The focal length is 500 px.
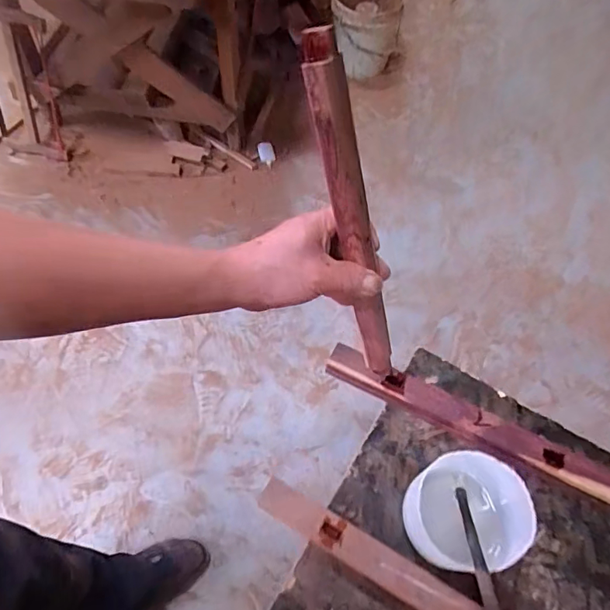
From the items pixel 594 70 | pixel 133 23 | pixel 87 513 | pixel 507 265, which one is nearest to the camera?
pixel 87 513

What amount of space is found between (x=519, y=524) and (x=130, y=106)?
1621 mm

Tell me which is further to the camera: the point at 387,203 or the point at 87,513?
the point at 387,203

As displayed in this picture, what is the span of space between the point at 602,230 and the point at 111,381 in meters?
1.573

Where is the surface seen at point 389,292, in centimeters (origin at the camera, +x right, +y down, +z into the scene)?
(25.0, -3.8, 145.6)

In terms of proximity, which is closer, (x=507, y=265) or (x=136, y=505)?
(x=136, y=505)

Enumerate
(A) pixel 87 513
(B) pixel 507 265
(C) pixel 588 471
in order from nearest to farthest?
(C) pixel 588 471 → (A) pixel 87 513 → (B) pixel 507 265

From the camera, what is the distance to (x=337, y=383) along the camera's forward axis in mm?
1335

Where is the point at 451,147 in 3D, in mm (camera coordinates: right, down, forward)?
(503, -543, 1705)

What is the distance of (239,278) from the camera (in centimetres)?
37.2

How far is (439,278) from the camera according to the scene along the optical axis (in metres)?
1.511

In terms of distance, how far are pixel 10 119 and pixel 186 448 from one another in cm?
122.0

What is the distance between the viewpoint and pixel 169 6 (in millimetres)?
1162

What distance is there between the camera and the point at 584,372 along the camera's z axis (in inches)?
53.18

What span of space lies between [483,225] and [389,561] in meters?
1.346

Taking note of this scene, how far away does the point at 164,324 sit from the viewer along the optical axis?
1390 millimetres

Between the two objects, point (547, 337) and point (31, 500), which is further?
point (547, 337)

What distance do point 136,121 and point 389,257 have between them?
942 millimetres

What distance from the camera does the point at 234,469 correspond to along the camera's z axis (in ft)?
3.979

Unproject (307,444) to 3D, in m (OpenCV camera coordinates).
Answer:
(0.007, 0.354, 1.258)

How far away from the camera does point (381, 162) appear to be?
1687 millimetres

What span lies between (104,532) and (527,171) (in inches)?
64.90

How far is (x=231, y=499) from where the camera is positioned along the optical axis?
1.170 m
